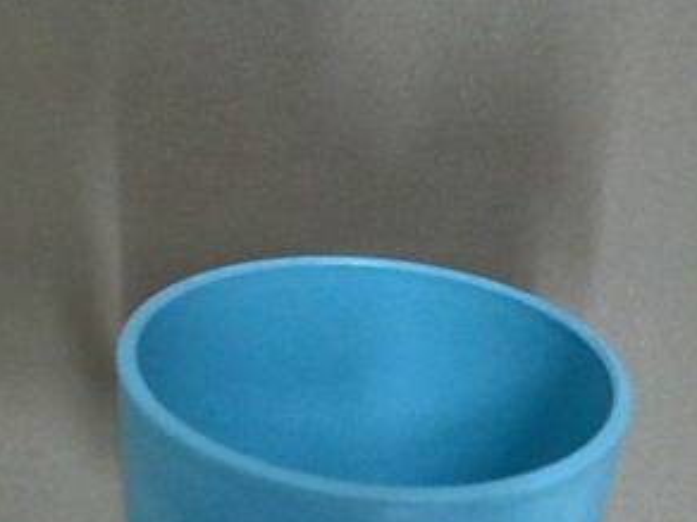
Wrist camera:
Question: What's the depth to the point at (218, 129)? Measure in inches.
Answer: Estimated at 6.7 in.

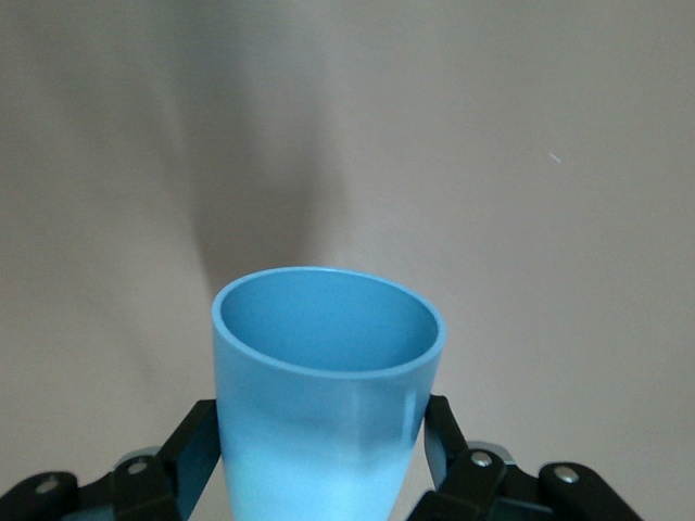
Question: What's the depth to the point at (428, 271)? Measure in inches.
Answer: Estimated at 11.0 in.

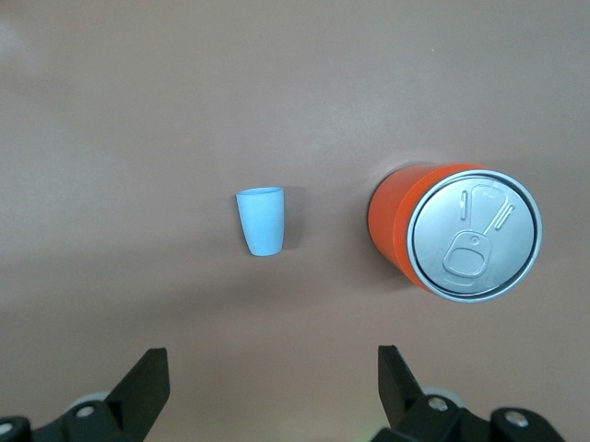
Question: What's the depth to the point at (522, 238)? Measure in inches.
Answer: Estimated at 17.1 in.

